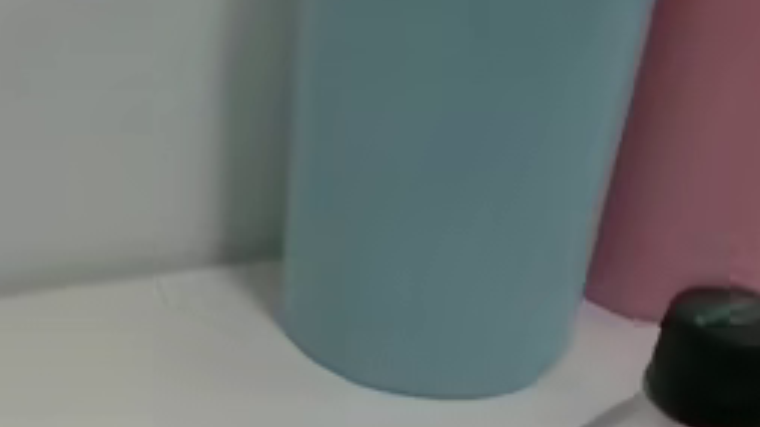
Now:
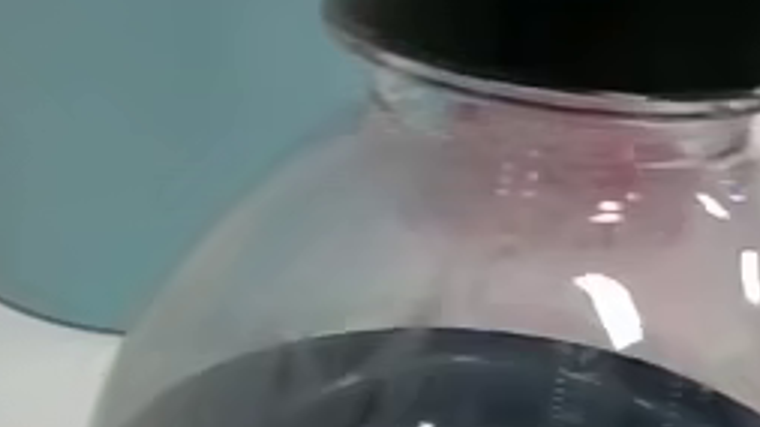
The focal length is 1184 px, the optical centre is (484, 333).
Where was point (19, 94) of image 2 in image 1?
[357, 244]
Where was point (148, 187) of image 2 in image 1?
[429, 306]
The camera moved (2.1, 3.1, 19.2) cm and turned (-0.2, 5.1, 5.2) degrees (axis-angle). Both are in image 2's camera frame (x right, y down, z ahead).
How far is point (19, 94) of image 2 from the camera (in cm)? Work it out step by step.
Match in image 1: (357, 244)
Lens distortion: small
Corrected for the turn = (357, 244) rotated by (0.2, -5.1, -5.2) degrees = (241, 255)
Shift in x = 241 - 19 = 222 px
Pixels from centre = 241 - 484 = -243 px
Depth = (focal length · move right - pixels from centre · move ahead) / shift = (1184 · 2.1 - (-243) · 19.2) / 222 = (2486.4 - (-4665.6)) / 222 = 7152 / 222 = 32.2 cm
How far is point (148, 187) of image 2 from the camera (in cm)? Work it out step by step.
Match in image 1: (429, 306)
Lens distortion: small
Corrected for the turn = (429, 306) rotated by (0.2, -5.1, -5.2) degrees = (320, 312)
Shift in x = 320 - 148 = 172 px
Pixels from centre = 320 - 484 = -164 px
Depth = (focal length · move right - pixels from centre · move ahead) / shift = (1184 · 2.1 - (-164) · 19.2) / 172 = (2486.4 - (-3148.8)) / 172 = 5635.2 / 172 = 32.8 cm
